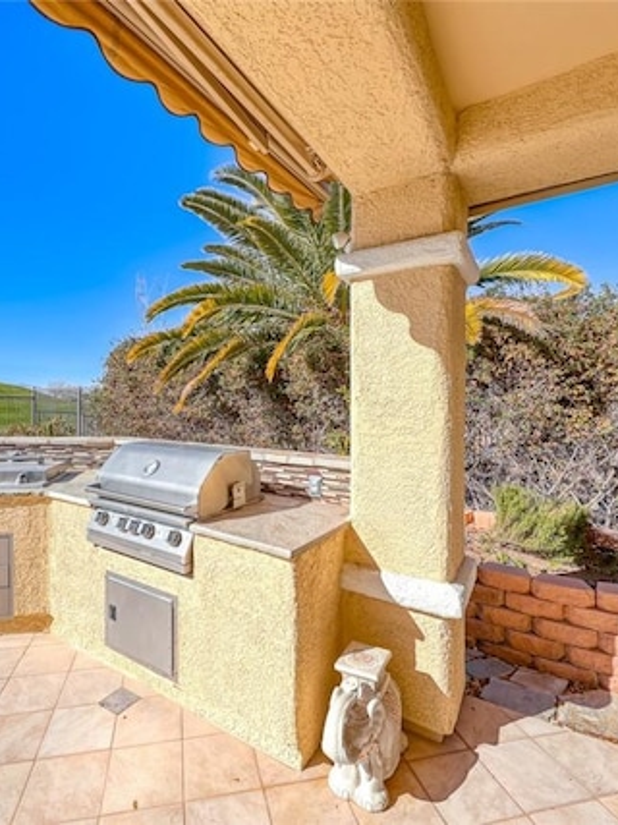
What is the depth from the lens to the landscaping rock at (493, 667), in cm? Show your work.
Edge pixels: (466, 667), (513, 667)
True span across the line of sight: about 37.9 cm
Apparent span = 513 - 466 = 47 px
Focal length: about 420 px
Distance from the camera = focal length * true span / apparent span = 420 * 37.9 / 47 = 338.7 cm
